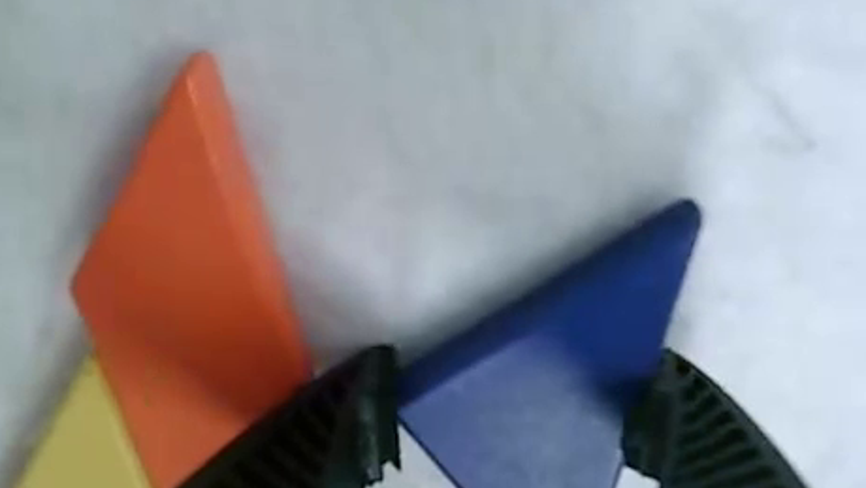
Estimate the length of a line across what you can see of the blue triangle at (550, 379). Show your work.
Actual size ≈ 2.6 cm
Edge pixels: (445, 344), (627, 405)
Size in the image = √((627 - 445)² + (405 - 344)²) = 192 px
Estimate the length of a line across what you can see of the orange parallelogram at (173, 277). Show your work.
Actual size ≈ 2.5 cm
Edge pixels: (80, 308), (271, 246)
Size in the image = √((271 - 80)² + (308 - 246)²) = 201 px
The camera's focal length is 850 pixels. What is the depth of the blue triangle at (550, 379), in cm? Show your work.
Depth = focal length · actual size / size in the image = 850 · 2.6 / 192 = 11.5 cm
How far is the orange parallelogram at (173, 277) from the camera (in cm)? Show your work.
Depth = focal length · actual size / size in the image = 850 · 2.5 / 201 = 10.6 cm
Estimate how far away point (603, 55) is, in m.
0.100
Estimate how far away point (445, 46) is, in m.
0.100
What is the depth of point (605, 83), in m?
0.101
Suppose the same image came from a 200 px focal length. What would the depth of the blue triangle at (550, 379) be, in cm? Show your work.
Depth = focal length · actual size / size in the image = 200 · 2.6 / 192 = 2.7 cm
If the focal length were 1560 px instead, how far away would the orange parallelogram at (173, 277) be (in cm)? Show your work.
Depth = focal length · actual size / size in the image = 1560 · 2.5 / 201 = 19.4 cm
